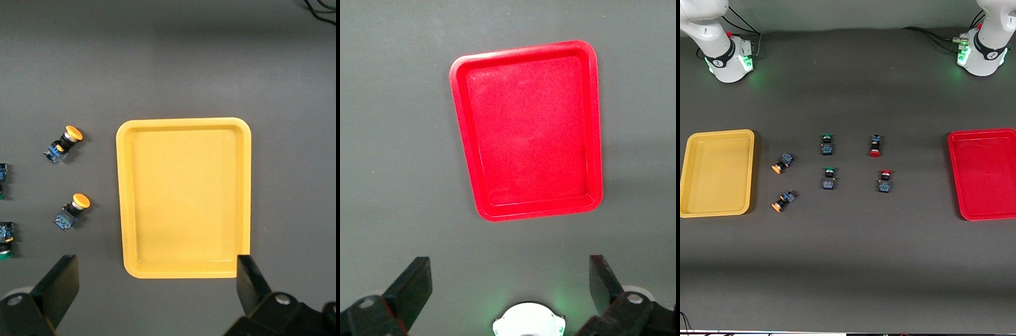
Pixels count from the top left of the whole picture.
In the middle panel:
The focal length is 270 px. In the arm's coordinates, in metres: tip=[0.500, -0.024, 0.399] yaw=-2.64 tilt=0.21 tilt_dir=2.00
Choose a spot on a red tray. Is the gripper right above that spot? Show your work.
Red tray: pixel (530, 134)
Spot straight below the gripper: (525, 142)
Offset right in the picture: about 0.008 m
Offset up in the picture: about 0.017 m
Picture right, in the arm's axes = (cos(yaw), sin(yaw)) = (cos(-2.64), sin(-2.64)) = (-0.877, -0.481)
Picture up, in the arm's axes = (-sin(yaw), cos(yaw)) = (0.481, -0.877)
Move = offset right * picture right + offset up * picture up = 0.008 * (-0.877, -0.481) + 0.017 * (0.481, -0.877) = (0.001, -0.019) m
Goal = tip + move = (0.500, -0.024) + (0.001, -0.019) = (0.501, -0.043) m
Length of the move = sqrt(0.001^2 + (-0.019)^2) = 0.019 m
Lined up (within 0.02 m)? 0.019 < 0.02, so yes
